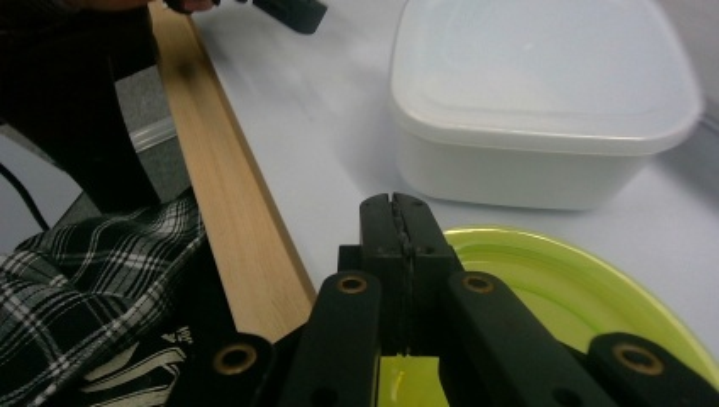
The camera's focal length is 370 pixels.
**Question:** Measure pixel (241, 78) to pixel (128, 206), straight line. (in cm)
**Answer:** The real-world distance between pixel (241, 78) and pixel (128, 206) is approximately 27.0 centimeters.

**Question:** Pixel (128, 206) — depth? (in cm)
**Answer:** The depth of pixel (128, 206) is 44.1 centimeters.

**Question:** So how far away from us is pixel (241, 78) in this picture? (in cm)
**Answer:** Along the camera's viewing axis, pixel (241, 78) is 27.5 centimeters out.

**Question:** what depth is pixel (711, 116) at
(in cm)
**Answer:** In this image, the depth of pixel (711, 116) is roughly 20.7 centimeters.

**Question:** Which is closer to where the photo was taken from, pixel (185, 124) or pixel (606, 73)?
**Answer:** Between pixel (185, 124) and pixel (606, 73), the one more in the foreground is pixel (606, 73).

